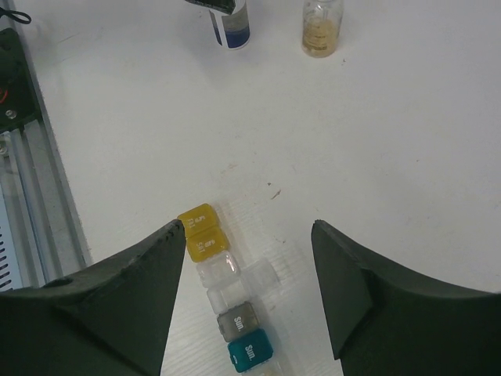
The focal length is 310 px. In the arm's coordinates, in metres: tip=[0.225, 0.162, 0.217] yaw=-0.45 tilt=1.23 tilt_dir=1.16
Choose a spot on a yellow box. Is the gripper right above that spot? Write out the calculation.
Yellow box: pixel (207, 243)
Spot straight below the gripper: (270, 268)
Error right in the image ≈ -0.066 m
Error up in the image ≈ 0.025 m
Image right, in the arm's axes = (cos(yaw), sin(yaw)) = (cos(-0.45), sin(-0.45)) = (0.900, -0.435)
Image up, in the arm's axes = (-sin(yaw), cos(yaw)) = (0.435, 0.900)
Move = error right × image right + error up × image up = -0.066 × (0.900, -0.435) + 0.025 × (0.435, 0.900) = (-0.049, 0.051) m
Target = tip + move = (0.225, 0.162) + (-0.049, 0.051) = (0.176, 0.213) m
Distance to move = √((-0.049)² + 0.051²) = 0.071 m
Lined up (within 0.02 m)? 0.071 ≥ 0.02, so no
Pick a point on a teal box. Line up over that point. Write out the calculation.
Teal box: pixel (251, 350)
Spot straight below the gripper: (270, 268)
Error right in the image ≈ -0.018 m
Error up in the image ≈ -0.080 m
Image right, in the arm's axes = (cos(yaw), sin(yaw)) = (cos(-0.45), sin(-0.45)) = (0.900, -0.435)
Image up, in the arm's axes = (-sin(yaw), cos(yaw)) = (0.435, 0.900)
Move = error right × image right + error up × image up = -0.018 × (0.900, -0.435) + (-0.080) × (0.435, 0.900) = (-0.051, -0.064) m
Target = tip + move = (0.225, 0.162) + (-0.051, -0.064) = (0.174, 0.098) m
Distance to move = √((-0.051)² + (-0.064)²) = 0.082 m
Lined up already (within 0.02 m)? 0.082 ≥ 0.02, so no
